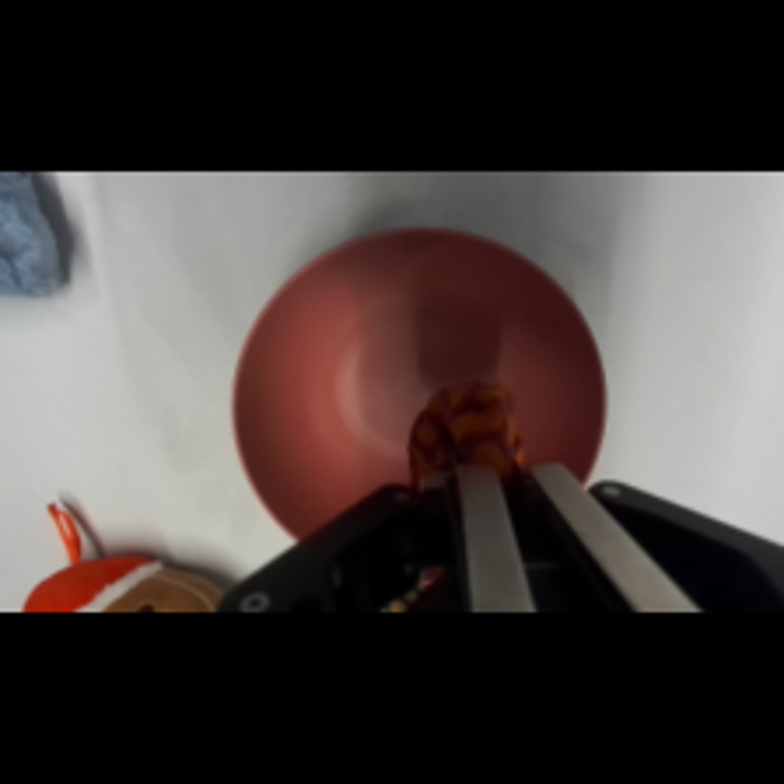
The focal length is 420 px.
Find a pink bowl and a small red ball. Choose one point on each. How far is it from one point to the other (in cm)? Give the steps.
Pink bowl: pixel (376, 358), depth ≈ 23.7 cm
Small red ball: pixel (460, 421), depth ≈ 13.9 cm
Offset across the image ≈ 4.3 cm
Depth offset = 23.7 − 13.9 = 9.8 cm
Distance = √(offset across the image² + depth offset²) = √(4.3² + 9.8²) = 10.7 cm
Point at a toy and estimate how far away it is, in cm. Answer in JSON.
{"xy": [124, 582], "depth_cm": 24.8}
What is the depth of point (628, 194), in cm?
22.2
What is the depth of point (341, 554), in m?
0.090
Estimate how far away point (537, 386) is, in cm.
22.2
